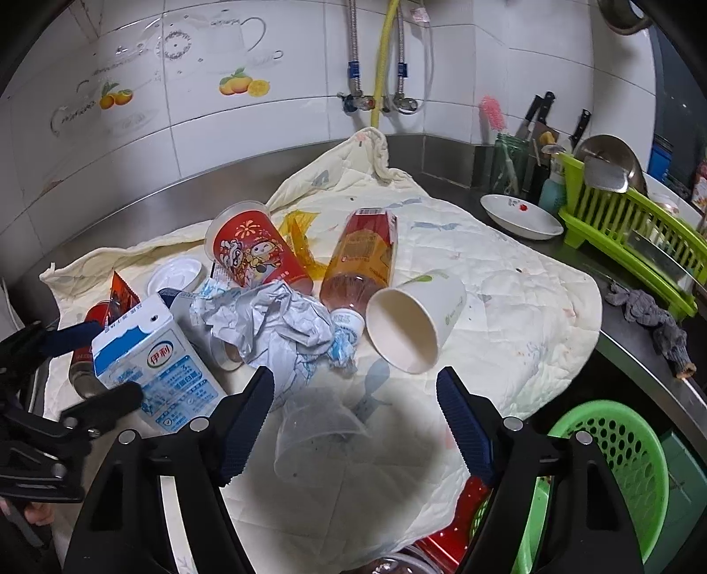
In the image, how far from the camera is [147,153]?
31.7cm

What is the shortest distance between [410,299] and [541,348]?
0.601 feet

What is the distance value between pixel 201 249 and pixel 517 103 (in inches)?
36.47

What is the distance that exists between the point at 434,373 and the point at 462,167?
24.08 inches

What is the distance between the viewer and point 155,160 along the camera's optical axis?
335mm

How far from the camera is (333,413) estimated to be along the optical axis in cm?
19.6

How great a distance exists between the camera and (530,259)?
354mm

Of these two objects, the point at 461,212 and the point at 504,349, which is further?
the point at 461,212

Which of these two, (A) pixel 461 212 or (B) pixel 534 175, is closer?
(A) pixel 461 212

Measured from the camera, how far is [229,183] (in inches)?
17.09

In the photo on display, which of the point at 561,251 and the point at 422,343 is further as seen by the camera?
the point at 561,251

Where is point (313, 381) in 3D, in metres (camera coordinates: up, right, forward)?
(-0.069, -0.033, 0.222)

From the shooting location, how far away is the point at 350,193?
1.787 ft

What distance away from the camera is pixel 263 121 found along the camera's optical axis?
42.1 cm

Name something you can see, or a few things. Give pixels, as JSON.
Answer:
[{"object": "clear cup", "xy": [316, 435]}, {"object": "green basket", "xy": [619, 464]}]

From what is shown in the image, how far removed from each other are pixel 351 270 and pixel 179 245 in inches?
13.45

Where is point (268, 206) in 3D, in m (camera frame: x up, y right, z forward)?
(0.167, -0.148, 0.447)

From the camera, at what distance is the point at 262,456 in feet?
0.56
